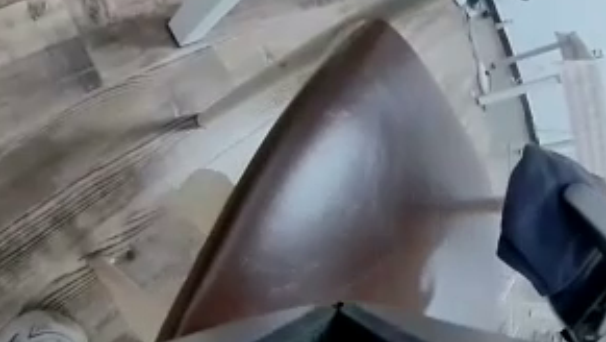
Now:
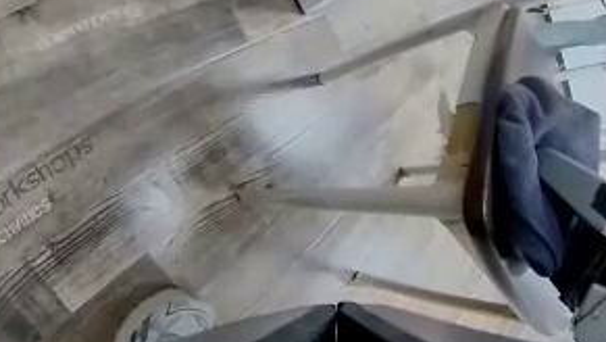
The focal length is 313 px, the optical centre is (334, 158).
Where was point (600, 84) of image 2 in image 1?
[556, 97]
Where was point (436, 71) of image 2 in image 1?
hidden
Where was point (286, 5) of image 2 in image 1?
[156, 38]
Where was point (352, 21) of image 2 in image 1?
[247, 50]
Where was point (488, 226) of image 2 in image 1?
moved
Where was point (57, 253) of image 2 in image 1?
out of view
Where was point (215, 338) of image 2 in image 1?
on the gripper
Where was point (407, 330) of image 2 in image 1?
on the gripper
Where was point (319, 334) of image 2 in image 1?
on the gripper
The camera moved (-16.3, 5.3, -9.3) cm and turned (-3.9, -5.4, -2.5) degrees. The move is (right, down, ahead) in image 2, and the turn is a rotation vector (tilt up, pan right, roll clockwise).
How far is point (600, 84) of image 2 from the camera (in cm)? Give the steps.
Match in image 1: (556, 97)
Lens distortion: too large to triangulate
Depth by eye ≈ 274.8 cm
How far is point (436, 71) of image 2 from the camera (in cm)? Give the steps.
Match in image 1: hidden, so can't triangulate
Depth by eye ≈ 100.8 cm
